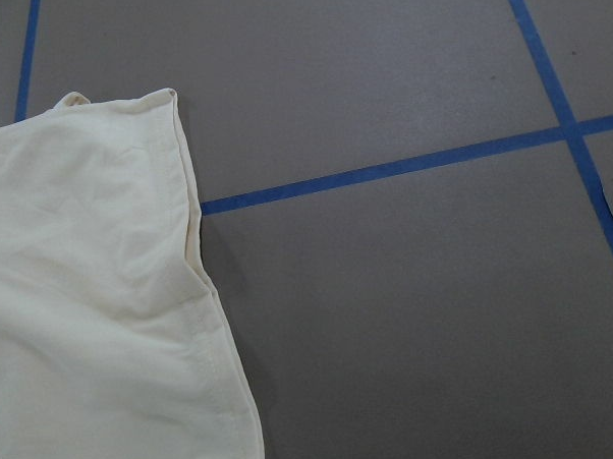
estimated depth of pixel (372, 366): 26.5 cm
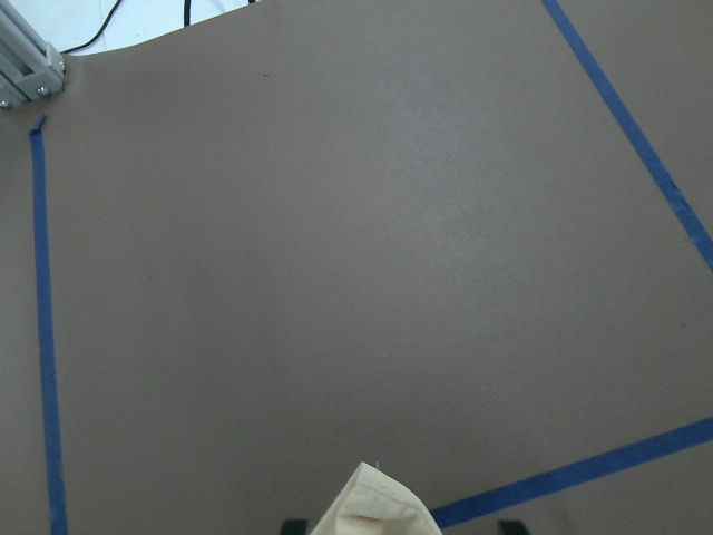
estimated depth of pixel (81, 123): 40.1 cm
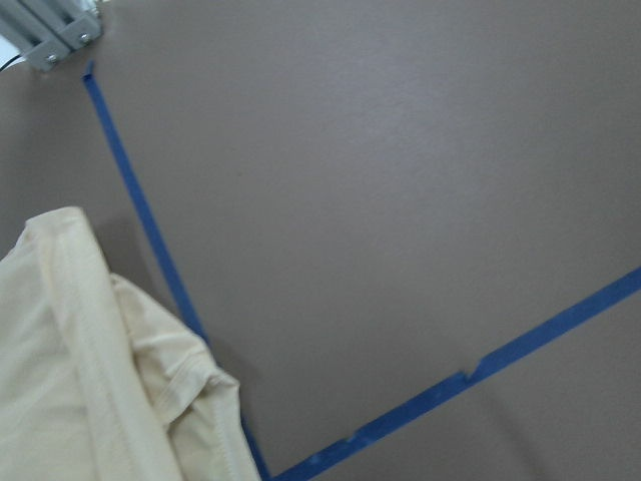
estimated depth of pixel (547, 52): 30.3 cm
